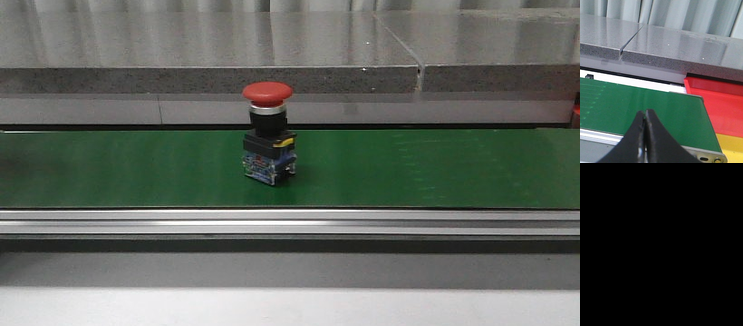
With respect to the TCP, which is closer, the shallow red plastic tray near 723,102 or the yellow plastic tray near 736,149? The yellow plastic tray
